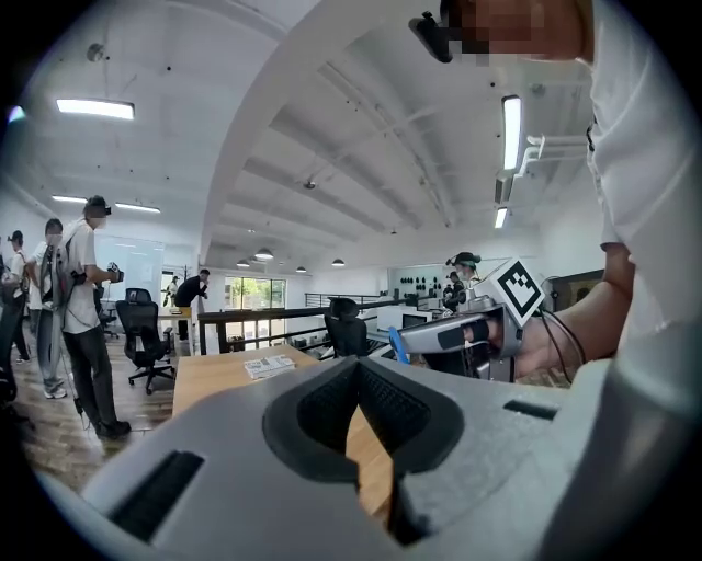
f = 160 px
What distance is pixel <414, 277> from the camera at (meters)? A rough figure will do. 6.46 meters
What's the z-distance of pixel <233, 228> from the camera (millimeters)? 5086 millimeters
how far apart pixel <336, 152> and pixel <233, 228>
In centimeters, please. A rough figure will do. 474 centimeters
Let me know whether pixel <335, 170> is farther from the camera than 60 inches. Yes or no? yes
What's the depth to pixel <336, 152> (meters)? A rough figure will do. 2.59 meters
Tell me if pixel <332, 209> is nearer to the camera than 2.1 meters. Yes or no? no
